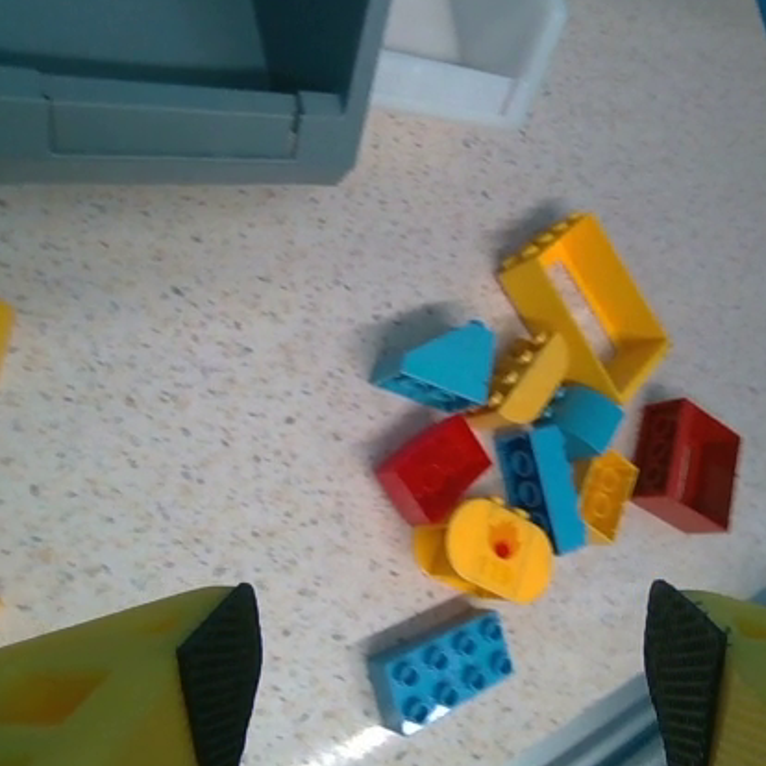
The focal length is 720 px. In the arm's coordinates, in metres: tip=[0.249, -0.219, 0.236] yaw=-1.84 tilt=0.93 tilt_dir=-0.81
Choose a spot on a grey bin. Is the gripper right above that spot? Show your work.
Grey bin: at (113, 47)
Spot straight below the gripper: (116, 583)
Error right in the picture ≈ -0.032 m
Error up in the picture ≈ 0.225 m
Picture right, in the arm's axes = (cos(yaw), sin(yaw)) = (cos(-1.84), sin(-1.84)) = (-0.266, -0.964)
Picture up, in the arm's axes = (-sin(yaw), cos(yaw)) = (0.964, -0.266)
Move = error right * picture right + error up * picture up = -0.032 * (-0.266, -0.964) + 0.225 * (0.964, -0.266) = (0.225, -0.029) m
New position = tip + move = (0.249, -0.219) + (0.225, -0.029) = (0.474, -0.248) m
Length of the move = sqrt(0.225^2 + (-0.029)^2) = 0.227 m
Lined up (within 0.02 m)? 0.227 >= 0.02, so no
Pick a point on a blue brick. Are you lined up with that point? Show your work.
Blue brick: at (433, 674)
Spot straight below the gripper: (116, 583)
Error right in the picture ≈ 0.132 m
Error up in the picture ≈ -0.037 m
Picture right, in the arm's axes = (cos(yaw), sin(yaw)) = (cos(-1.84), sin(-1.84)) = (-0.266, -0.964)
Picture up, in the arm's axes = (-sin(yaw), cos(yaw)) = (0.964, -0.266)
Move = error right * picture right + error up * picture up = 0.132 * (-0.266, -0.964) + (-0.037) * (0.964, -0.266) = (-0.071, -0.117) m
New position = tip + move = (0.249, -0.219) + (-0.071, -0.117) = (0.178, -0.336) m
Length of the move = sqrt((-0.071)^2 + (-0.117)^2) = 0.137 m
Lined up (within 0.02 m)? 0.137 >= 0.02, so no
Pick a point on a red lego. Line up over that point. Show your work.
Red lego: at (700, 454)
Spot straight below the gripper: (116, 583)
Error right in the picture ≈ 0.338 m
Error up in the picture ≈ 0.080 m
Picture right, in the arm's axes = (cos(yaw), sin(yaw)) = (cos(-1.84), sin(-1.84)) = (-0.266, -0.964)
Picture up, in the arm's axes = (-sin(yaw), cos(yaw)) = (0.964, -0.266)
Move = error right * picture right + error up * picture up = 0.338 * (-0.266, -0.964) + 0.080 * (0.964, -0.266) = (-0.013, -0.347) m
New position = tip + move = (0.249, -0.219) + (-0.013, -0.347) = (0.236, -0.566) m
Length of the move = sqrt((-0.013)^2 + (-0.347)^2) = 0.347 m
Lined up to begin with (within 0.02 m)? 0.347 >= 0.02, so no
